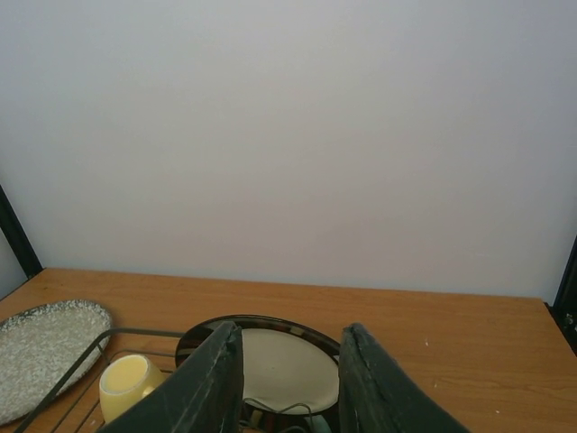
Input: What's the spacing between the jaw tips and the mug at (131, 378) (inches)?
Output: 15.6 inches.
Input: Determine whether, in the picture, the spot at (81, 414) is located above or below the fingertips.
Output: Below.
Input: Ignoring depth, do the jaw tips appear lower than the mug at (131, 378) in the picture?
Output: No.
